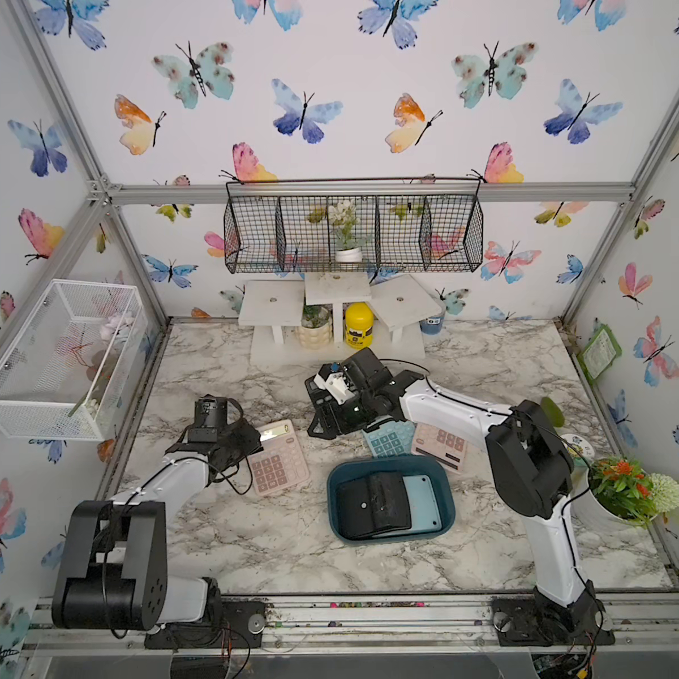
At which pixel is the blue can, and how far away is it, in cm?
(433, 325), 116.9 cm
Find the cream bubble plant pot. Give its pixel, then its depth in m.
(315, 331), 1.098 m
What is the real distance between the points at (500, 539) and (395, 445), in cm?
28.1
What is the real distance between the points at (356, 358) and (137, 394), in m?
0.685
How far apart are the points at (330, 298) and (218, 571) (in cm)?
60.1
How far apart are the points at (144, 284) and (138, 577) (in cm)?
89.1
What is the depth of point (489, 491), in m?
0.915
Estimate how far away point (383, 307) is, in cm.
105.4
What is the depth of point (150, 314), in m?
1.213
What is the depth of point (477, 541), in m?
0.850
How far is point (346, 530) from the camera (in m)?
0.842
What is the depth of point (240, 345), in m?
1.183
